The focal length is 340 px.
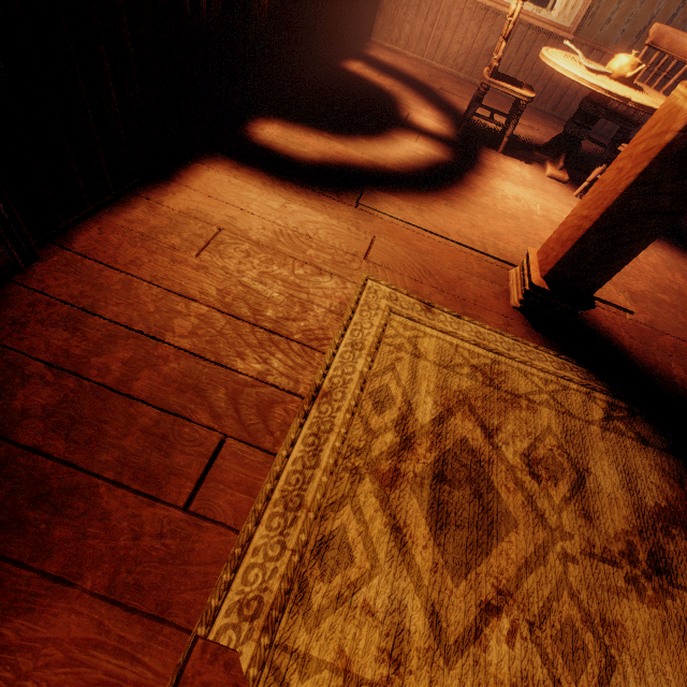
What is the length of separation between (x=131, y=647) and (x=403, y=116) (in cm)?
428

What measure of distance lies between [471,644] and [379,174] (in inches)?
107

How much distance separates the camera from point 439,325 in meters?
1.74

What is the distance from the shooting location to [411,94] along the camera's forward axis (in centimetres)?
409

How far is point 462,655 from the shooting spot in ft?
3.12

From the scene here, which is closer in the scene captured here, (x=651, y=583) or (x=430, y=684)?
(x=430, y=684)

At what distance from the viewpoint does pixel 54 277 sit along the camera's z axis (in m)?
1.39

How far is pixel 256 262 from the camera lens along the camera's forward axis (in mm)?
1725

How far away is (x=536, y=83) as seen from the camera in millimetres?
5070

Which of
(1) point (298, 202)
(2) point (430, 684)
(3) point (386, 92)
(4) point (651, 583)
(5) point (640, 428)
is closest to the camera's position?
(2) point (430, 684)

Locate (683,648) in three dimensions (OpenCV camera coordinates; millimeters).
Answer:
(1084, 974, 1096)

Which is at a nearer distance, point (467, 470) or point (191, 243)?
point (467, 470)

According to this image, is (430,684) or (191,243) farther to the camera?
(191,243)

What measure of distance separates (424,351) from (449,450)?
470mm

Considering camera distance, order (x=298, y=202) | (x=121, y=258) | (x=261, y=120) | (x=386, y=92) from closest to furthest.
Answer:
(x=121, y=258), (x=298, y=202), (x=261, y=120), (x=386, y=92)

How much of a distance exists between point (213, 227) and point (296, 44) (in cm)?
233

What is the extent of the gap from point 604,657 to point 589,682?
96 millimetres

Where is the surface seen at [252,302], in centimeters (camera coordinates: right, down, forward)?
(-41, -19, 156)

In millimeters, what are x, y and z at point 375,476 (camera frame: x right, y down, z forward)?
(110, 461, 1193)

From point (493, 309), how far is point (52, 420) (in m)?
2.03

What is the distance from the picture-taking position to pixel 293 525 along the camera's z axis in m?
1.04

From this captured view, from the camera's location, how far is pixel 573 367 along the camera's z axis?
181 centimetres

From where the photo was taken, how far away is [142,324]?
1355mm
